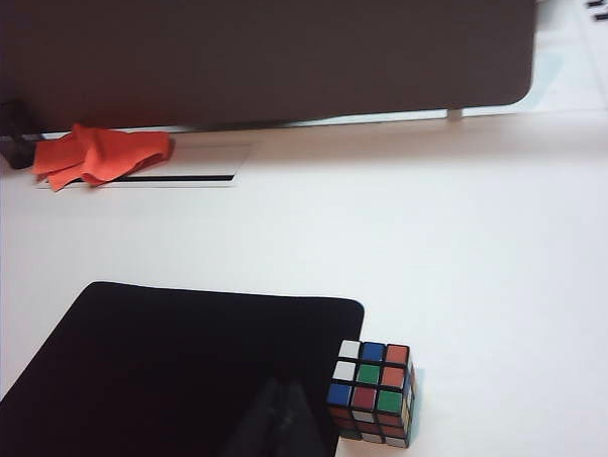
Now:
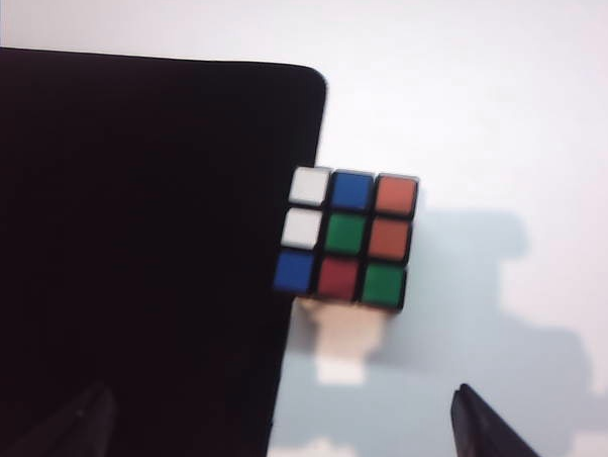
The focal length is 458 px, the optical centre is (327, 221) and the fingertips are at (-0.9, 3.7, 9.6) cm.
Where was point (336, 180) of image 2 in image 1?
[364, 346]
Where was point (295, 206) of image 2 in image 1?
[341, 359]
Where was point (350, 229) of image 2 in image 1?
[371, 371]
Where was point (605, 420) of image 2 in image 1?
out of view
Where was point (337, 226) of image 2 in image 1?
[364, 369]
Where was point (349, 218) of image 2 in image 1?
[371, 365]
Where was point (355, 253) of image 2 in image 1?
[374, 383]
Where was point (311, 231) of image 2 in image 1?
[350, 371]
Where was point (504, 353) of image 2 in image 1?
out of view
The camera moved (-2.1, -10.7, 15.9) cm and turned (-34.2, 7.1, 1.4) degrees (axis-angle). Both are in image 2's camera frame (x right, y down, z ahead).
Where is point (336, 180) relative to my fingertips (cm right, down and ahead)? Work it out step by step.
In image 1: (364, 346)
Lens distortion: small
Without the rotation = (364, 346) rotated by (34.2, -7.1, -1.4) degrees = (305, 63)
Disparity in y = 63 − 180 = -117 px
Pixels from centre = 63 − 221 = -158 px
Depth = (focal length × move down − pixels from centre × move ahead) ÷ disparity = (458 × (-10.7) − (-158) × 15.9) ÷ (-117) = (-4900.6 − (-2512.2)) ÷ (-117) = -2388.4 ÷ (-117) = 20.4 cm
Right of the camera = (x − centre x) × depth ÷ focal length = (336 − 327) × 20.4 ÷ 458 = 0.4 cm
Down from the camera = (y − centre y) × depth ÷ focal length = (180 − 221) × 20.4 ÷ 458 = -1.8 cm
Offset = (right, down, depth) − fingertips = (0.4, -1.8, 20.4) − (-0.9, 3.7, 9.6) = (1.3, -5.5, 10.8) cm
Would closing now pinch that exact spot? no
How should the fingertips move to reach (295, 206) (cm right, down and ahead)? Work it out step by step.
In image 1: (341, 359)
Lens distortion: small
Without the rotation = (341, 359) rotated by (34.2, -7.1, -1.4) degrees = (282, 77)
Disparity in y = 77 − 206 = -129 px
Pixels from centre = 77 − 221 = -144 px
Depth = (focal length × move down − pixels from centre × move ahead) ÷ disparity = (458 × (-10.7) − (-144) × 15.9) ÷ (-129) = (-4900.6 − (-2289.6)) ÷ (-129) = -2611 ÷ (-129) = 20.2 cm
Right of the camera = (x − centre x) × depth ÷ focal length = (295 − 327) × 20.2 ÷ 458 = -1.4 cm
Down from the camera = (y − centre y) × depth ÷ focal length = (206 − 221) × 20.2 ÷ 458 = -0.7 cm
Offset = (right, down, depth) − fingertips = (-1.4, -0.7, 20.2) − (-0.9, 3.7, 9.6) = (-0.5, -4.4, 10.6) cm
Would closing now pinch that exact spot? no
